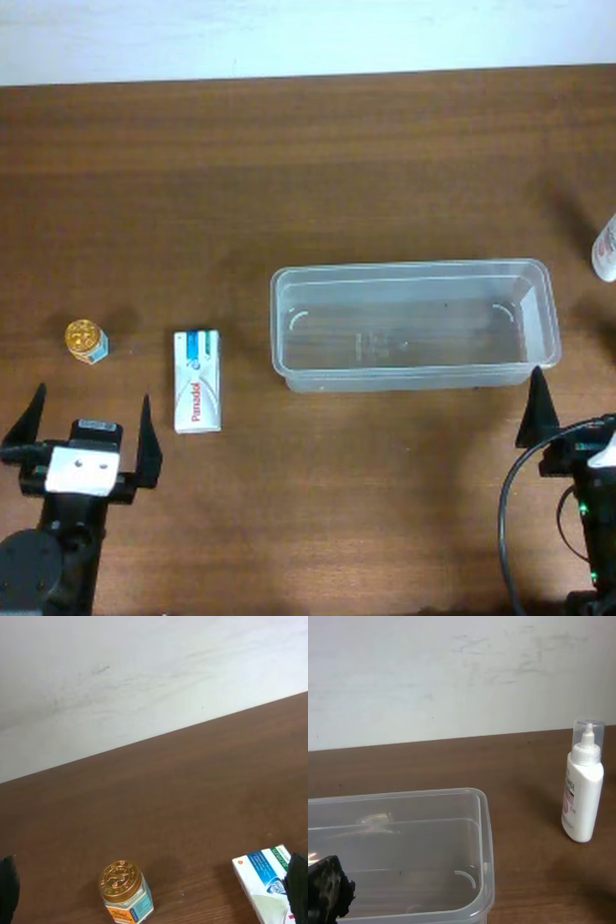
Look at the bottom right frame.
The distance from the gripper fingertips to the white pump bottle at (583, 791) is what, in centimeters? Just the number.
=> 22.3
